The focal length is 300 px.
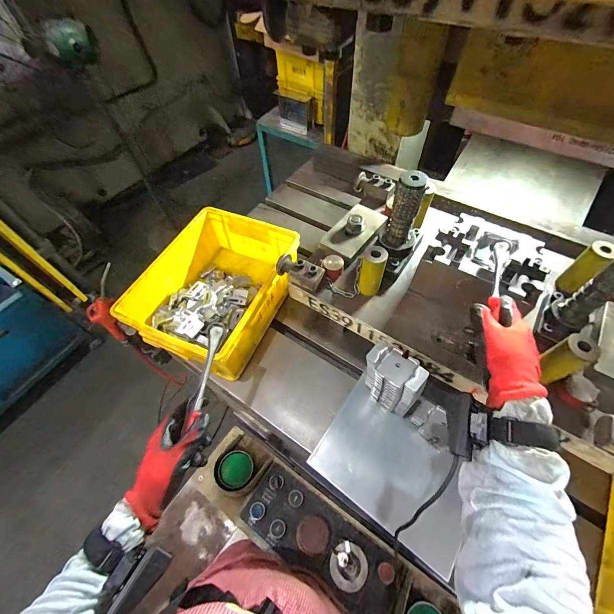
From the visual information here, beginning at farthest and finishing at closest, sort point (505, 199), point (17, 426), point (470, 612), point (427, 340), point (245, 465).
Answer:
point (17, 426) → point (505, 199) → point (245, 465) → point (427, 340) → point (470, 612)

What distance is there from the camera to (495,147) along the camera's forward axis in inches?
42.51

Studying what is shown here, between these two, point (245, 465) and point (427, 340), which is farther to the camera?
point (245, 465)

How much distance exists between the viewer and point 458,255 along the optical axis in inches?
19.21

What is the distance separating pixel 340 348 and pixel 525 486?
1.387 ft

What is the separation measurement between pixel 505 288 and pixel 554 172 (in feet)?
2.904

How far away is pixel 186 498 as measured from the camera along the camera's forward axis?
1.242 m

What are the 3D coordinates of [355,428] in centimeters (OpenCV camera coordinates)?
(9.2, 23.2, 57.7)

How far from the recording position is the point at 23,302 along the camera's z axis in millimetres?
1392

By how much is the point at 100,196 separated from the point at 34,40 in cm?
106.6

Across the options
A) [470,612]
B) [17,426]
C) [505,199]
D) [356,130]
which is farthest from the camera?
[17,426]

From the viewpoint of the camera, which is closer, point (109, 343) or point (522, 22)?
point (522, 22)

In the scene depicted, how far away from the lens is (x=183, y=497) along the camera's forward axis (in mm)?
1240

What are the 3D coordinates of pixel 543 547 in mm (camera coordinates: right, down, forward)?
(197, 201, 253)

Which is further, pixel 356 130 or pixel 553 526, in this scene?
pixel 356 130

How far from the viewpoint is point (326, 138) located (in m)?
1.210

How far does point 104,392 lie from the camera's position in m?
1.755

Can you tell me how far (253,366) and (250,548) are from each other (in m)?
0.415

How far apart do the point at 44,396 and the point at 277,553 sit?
1772mm

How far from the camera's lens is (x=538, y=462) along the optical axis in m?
0.285

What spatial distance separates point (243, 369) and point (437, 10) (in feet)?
1.929

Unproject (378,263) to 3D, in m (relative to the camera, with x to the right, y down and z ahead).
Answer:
(0.122, -0.074, 0.511)

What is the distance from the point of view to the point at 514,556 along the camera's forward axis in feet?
0.855
